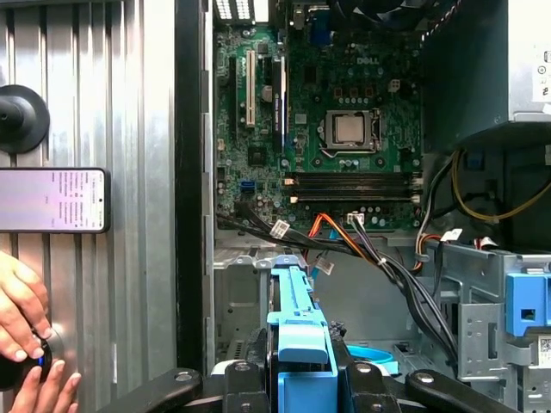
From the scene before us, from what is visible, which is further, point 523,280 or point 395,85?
point 395,85

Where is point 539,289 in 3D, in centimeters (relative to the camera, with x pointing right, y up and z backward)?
(19.8, -5.9, -25.3)

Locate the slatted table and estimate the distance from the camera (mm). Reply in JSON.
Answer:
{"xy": [130, 103], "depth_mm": 419}

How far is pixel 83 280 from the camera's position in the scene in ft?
1.373

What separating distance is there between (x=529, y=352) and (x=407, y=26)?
318mm

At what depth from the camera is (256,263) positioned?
265 mm

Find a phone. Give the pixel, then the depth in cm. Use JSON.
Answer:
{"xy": [52, 200], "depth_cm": 40.6}

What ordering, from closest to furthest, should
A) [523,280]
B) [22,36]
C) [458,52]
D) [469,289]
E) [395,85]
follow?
1. [523,280]
2. [469,289]
3. [458,52]
4. [395,85]
5. [22,36]

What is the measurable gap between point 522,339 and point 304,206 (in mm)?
236

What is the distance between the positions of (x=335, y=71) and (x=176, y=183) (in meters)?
0.258

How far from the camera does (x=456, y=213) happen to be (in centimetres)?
41.5

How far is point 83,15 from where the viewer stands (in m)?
0.419

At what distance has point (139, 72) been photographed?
0.420 m

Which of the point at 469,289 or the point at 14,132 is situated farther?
the point at 14,132

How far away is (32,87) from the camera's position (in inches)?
16.44

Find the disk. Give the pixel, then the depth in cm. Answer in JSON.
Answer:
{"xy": [297, 330], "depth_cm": 12.7}

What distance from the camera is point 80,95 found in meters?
0.418

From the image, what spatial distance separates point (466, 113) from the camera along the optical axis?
32.4 cm

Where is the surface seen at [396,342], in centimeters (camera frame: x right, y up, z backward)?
(15.2, -16.6, -42.5)

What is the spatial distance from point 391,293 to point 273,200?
0.190m
